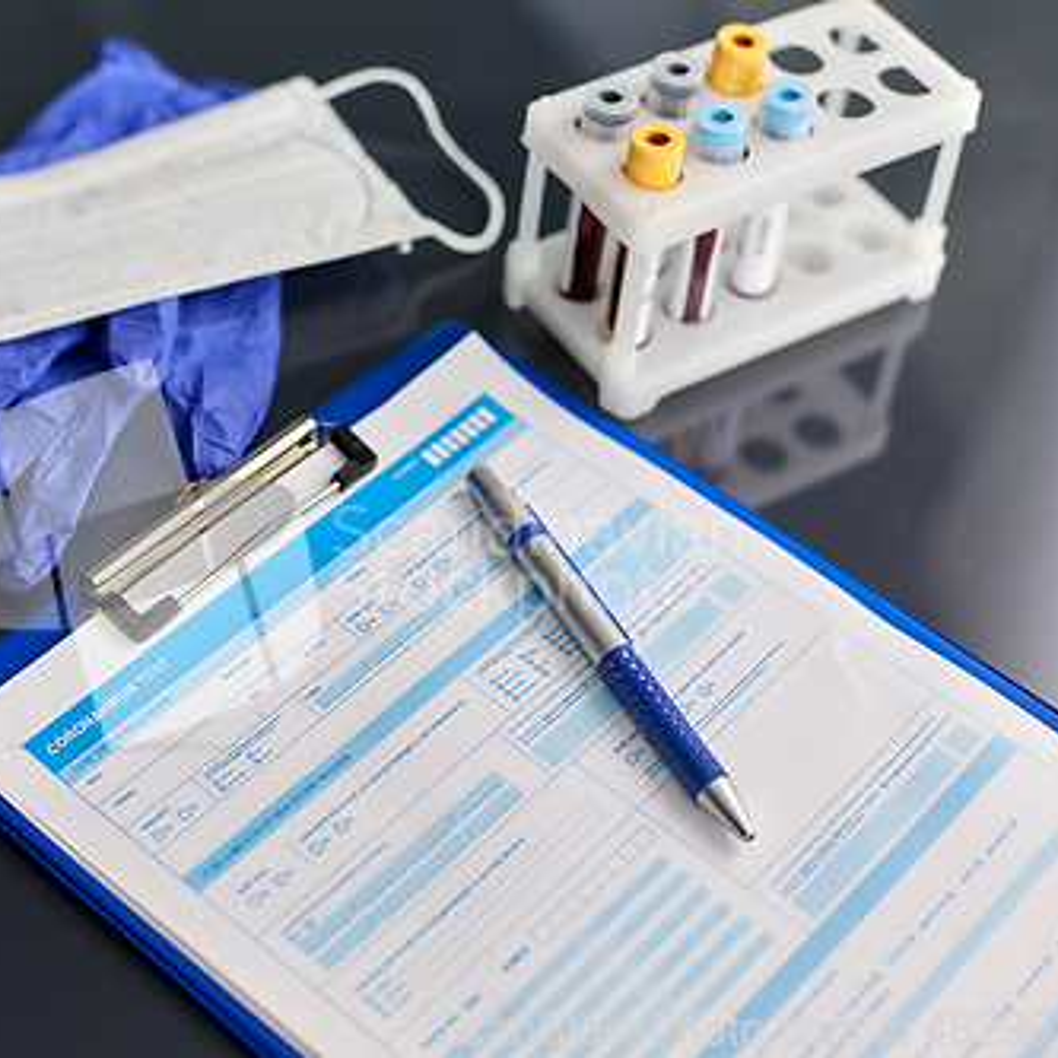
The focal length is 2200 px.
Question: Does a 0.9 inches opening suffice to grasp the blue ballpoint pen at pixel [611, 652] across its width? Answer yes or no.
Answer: yes

